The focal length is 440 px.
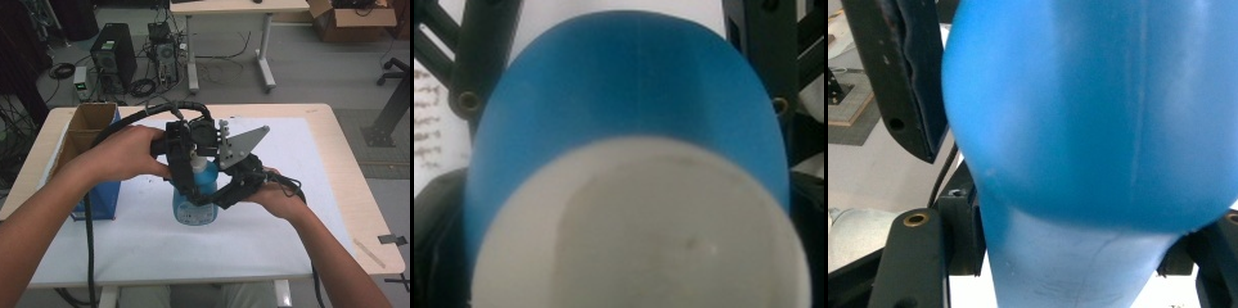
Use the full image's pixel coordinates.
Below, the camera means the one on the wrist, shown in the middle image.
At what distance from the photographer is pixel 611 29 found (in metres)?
0.078

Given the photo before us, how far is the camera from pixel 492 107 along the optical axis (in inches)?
3.42

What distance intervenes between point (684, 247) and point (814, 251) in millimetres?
43

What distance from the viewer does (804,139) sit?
56.0 cm

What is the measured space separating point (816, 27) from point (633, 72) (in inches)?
2.07

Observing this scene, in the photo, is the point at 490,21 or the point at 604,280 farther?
the point at 490,21

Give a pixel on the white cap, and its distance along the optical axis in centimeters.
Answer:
(641, 284), 5.8 centimeters

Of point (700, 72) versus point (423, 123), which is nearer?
point (700, 72)

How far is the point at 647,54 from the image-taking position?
74mm

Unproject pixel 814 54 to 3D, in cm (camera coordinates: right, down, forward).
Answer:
(4.4, -2.2, 10.5)

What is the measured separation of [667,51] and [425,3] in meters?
0.051

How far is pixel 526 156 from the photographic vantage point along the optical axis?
0.070 metres

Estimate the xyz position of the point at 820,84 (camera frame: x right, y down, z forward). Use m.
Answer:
(0.206, -0.070, 0.477)

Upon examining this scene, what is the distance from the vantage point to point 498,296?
58mm

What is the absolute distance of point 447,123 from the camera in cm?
31.8

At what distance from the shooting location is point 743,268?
59 mm

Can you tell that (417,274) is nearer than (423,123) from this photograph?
Yes
